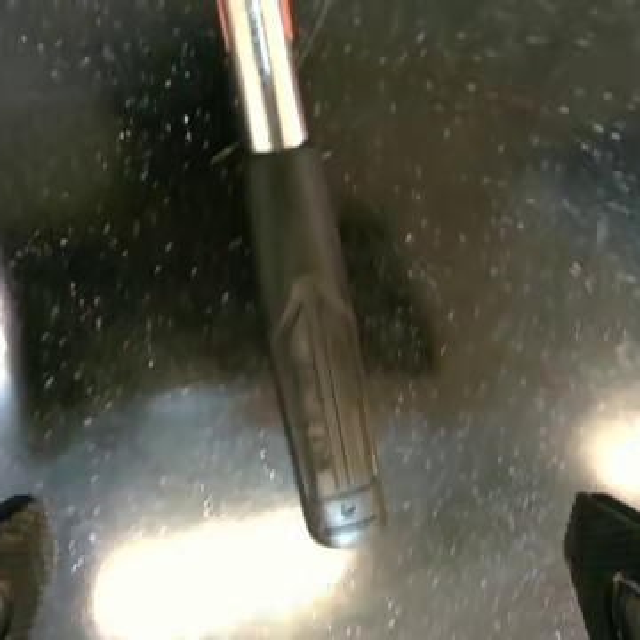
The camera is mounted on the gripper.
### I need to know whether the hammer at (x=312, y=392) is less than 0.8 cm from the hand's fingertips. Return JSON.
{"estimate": false}

